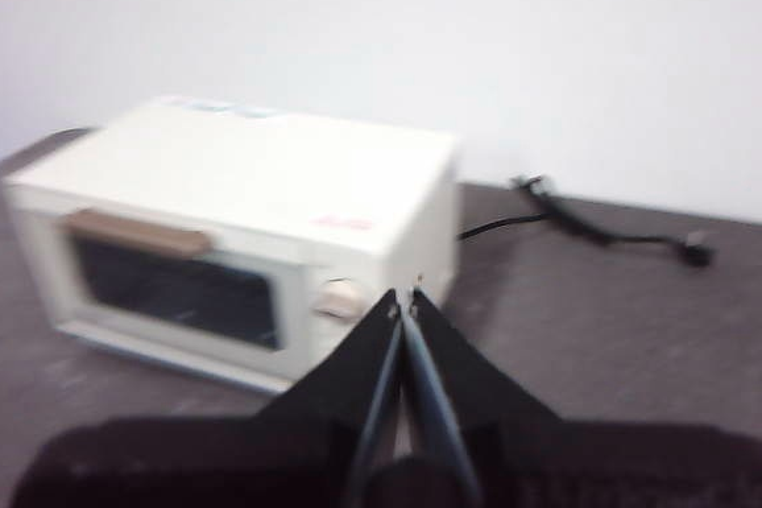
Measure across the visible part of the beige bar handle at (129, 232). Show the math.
Real size ≈ 12.2 cm
Opposite edges: (65, 219), (208, 249)
Size in the image = sqrt((208 - 65)^2 + (249 - 219)^2) = 146 px
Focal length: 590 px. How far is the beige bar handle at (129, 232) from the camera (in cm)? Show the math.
Distance from the camera = focal length * real size / size in the image = 590 * 12.2 / 146 = 49.3 cm
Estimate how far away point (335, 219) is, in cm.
45.8
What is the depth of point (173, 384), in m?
0.581
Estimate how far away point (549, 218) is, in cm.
82.3
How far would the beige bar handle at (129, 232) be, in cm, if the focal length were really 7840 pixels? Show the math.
Distance from the camera = focal length * real size / size in the image = 7840 * 12.2 / 146 = 655.1 cm
